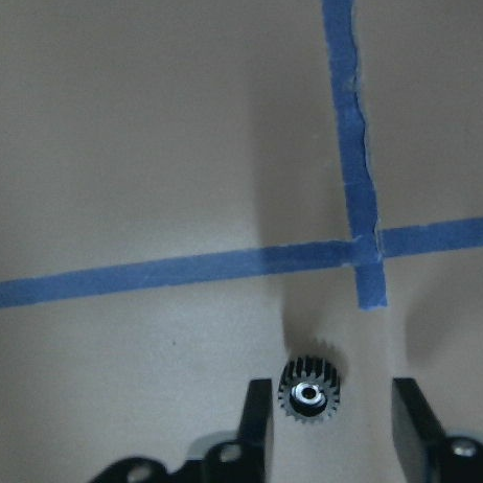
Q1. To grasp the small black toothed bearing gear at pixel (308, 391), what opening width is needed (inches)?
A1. 0.8 inches

